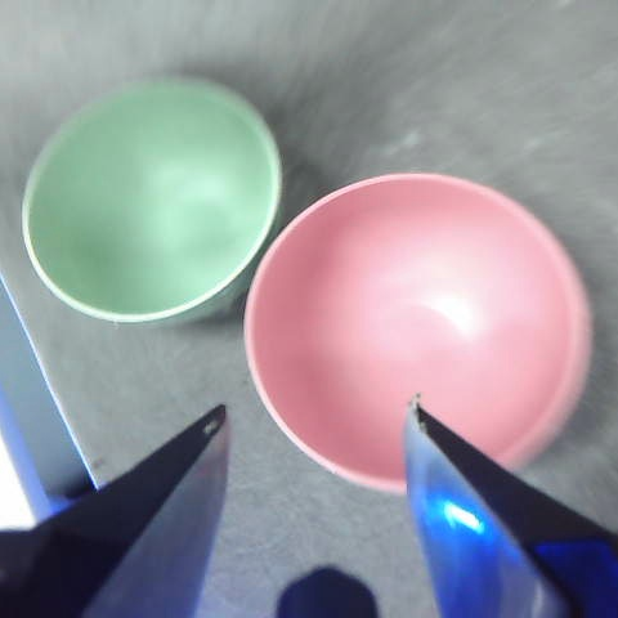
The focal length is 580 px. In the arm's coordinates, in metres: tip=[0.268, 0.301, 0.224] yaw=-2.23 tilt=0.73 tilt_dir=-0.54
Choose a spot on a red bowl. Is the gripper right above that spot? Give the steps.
Red bowl: pixel (417, 321)
Where the gripper would land: (342, 464)
Gap right in the image ≈ 0.040 m
Gap up in the image ≈ 0.087 m
Image right, in the arm's axes = (cos(yaw), sin(yaw)) = (cos(-2.23), sin(-2.23)) = (-0.612, -0.790)
Image up, in the arm's axes = (-sin(yaw), cos(yaw)) = (0.790, -0.612)
Move = gap right × image right + gap up × image up = 0.040 × (-0.612, -0.790) + 0.087 × (0.790, -0.612) = (0.044, -0.085) m
Goal = tip + move = (0.268, 0.301) + (0.044, -0.085) = (0.312, 0.216) m
Distance to move = √(0.044² + (-0.085)²) = 0.096 m
Lined up (within 0.02 m)? 0.096 ≥ 0.02, so no
